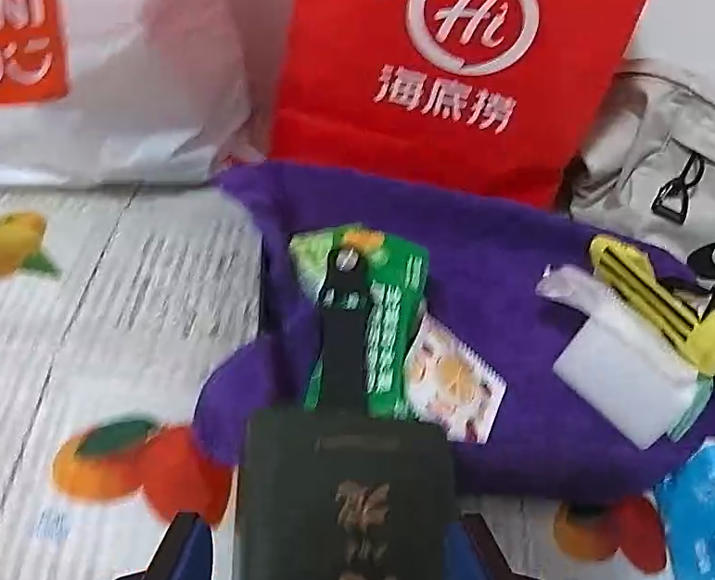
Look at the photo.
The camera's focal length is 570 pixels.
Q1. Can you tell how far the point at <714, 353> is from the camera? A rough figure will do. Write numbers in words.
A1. twelve inches

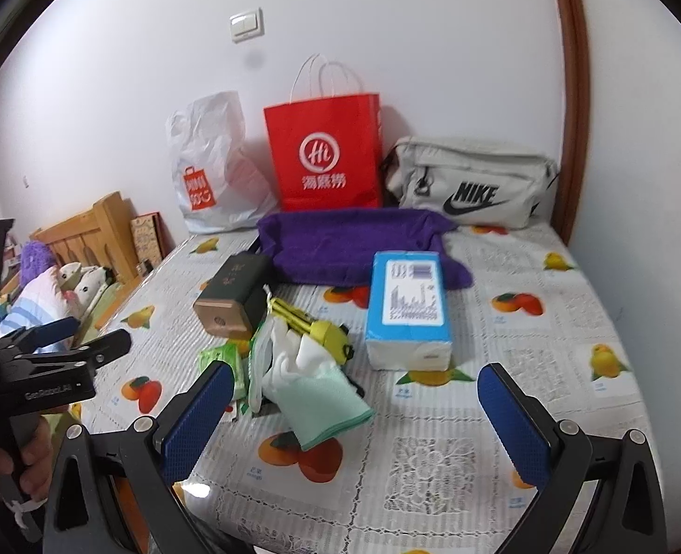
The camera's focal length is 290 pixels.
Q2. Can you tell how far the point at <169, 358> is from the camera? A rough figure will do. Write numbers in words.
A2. fourteen inches

